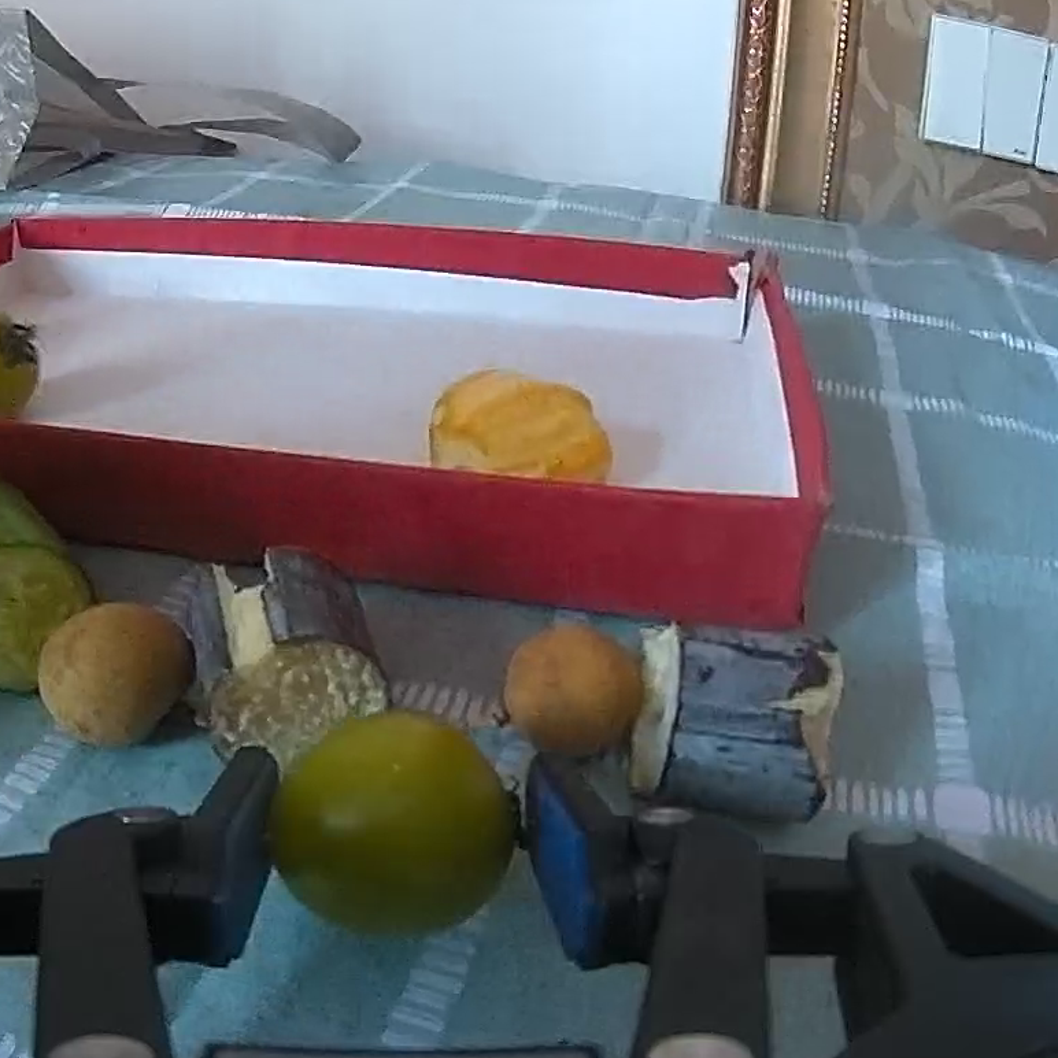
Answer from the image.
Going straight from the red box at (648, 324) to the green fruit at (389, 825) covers two hundred ninety-three millimetres.
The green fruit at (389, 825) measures thirty millimetres across.
